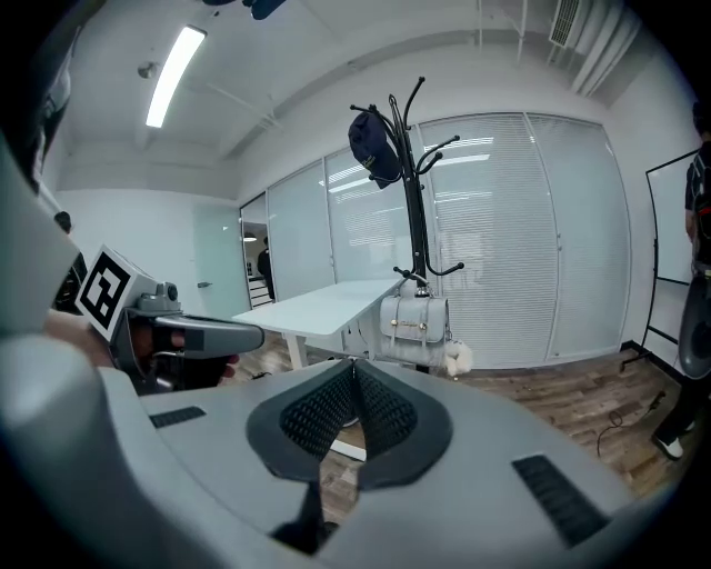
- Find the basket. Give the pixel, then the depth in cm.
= not in the image
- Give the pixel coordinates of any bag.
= (416, 320)
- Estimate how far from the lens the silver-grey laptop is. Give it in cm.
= no silver-grey laptop in view
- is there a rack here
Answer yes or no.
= yes
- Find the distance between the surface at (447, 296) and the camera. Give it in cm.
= 140.2
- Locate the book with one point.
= not in frame
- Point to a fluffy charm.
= (458, 358)
